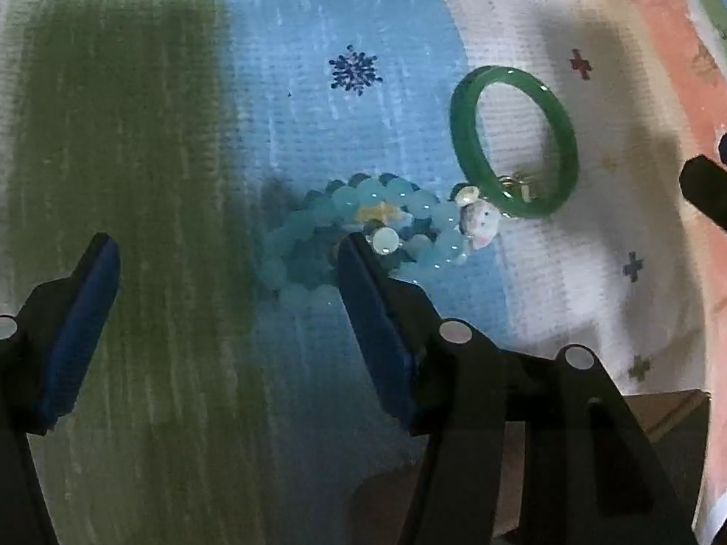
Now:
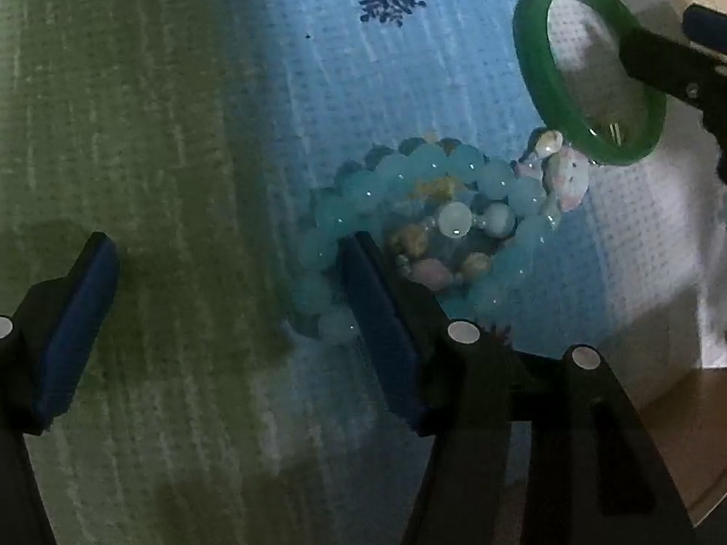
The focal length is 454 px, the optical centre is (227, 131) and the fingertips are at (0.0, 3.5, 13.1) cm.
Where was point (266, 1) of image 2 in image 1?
[260, 63]
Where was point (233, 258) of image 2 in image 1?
[216, 248]
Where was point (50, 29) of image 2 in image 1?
[91, 58]
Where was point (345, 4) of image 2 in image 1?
[320, 72]
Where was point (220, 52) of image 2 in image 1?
[222, 98]
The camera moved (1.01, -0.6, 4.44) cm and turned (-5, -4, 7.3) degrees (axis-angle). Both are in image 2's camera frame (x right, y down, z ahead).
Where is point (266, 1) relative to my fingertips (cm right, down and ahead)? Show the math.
Match in image 1: (260, 63)
Lens distortion: small
Without the rotation = (260, 63) rotated by (5, 4, -7.3) degrees = (281, 16)
Shift in x = 281 - 266 = 15 px
Pixels from centre = 281 - 227 = 54 px
Depth = (focal length * move right - pixels from centre * move ahead) / shift = (454 * 1.01 - 54 * 4.44) / 15 = (458.54 - 239.76) / 15 = 218.78 / 15 = 14.6 cm
Right of the camera = (x - centre x) * depth / focal length = (266 - 227) * 14.6 / 454 = 1.3 cm
Down from the camera = (y - centre y) * depth / focal length = (1 - 131) * 14.6 / 454 = -4.2 cm
Offset = (right, down, depth) - fingertips = (1.3, -4.2, 14.6) - (0.0, 3.5, 13.1) = (1.3, -7.7, 1.5) cm
Between the fingers? no
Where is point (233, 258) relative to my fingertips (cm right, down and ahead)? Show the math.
Match in image 1: (216, 248)
Lens distortion: small
Without the rotation = (216, 248) rotated by (5, 4, -7.3) degrees = (260, 205)
Shift in y = 205 - 258 = -53 px
Pixels from centre = 205 - 131 = 74 px
Depth = (focal length * move down - pixels from centre * move ahead) / shift = (454 * (-0.6) - 74 * 4.44) / (-53) = (-272.4 - 328.56) / (-53) = -600.96 / (-53) = 11.3 cm
Right of the camera = (x - centre x) * depth / focal length = (233 - 227) * 11.3 / 454 = 0.1 cm
Down from the camera = (y - centre y) * depth / focal length = (258 - 131) * 11.3 / 454 = 3.2 cm
Offset = (right, down, depth) - fingertips = (0.1, 3.2, 11.3) - (0.0, 3.5, 13.1) = (0.1, -0.3, -1.8) cm
Between the fingers? yes
